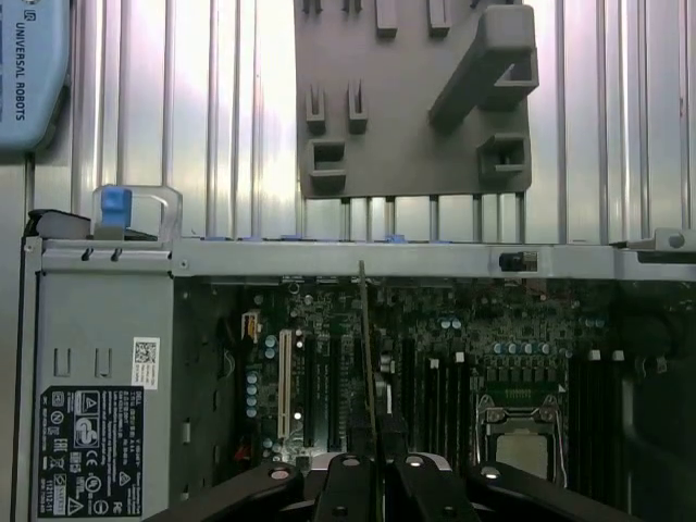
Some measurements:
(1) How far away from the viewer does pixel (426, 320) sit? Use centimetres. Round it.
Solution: Depth: 36 cm.
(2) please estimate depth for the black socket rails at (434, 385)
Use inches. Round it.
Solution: About 14 in.
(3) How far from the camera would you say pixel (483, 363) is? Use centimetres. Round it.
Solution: The depth is 36 cm.
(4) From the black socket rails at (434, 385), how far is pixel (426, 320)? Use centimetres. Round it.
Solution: They're about 5 cm apart.
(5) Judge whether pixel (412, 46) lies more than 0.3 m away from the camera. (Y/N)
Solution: Y
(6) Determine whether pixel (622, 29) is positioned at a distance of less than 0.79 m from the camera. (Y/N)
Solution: Y
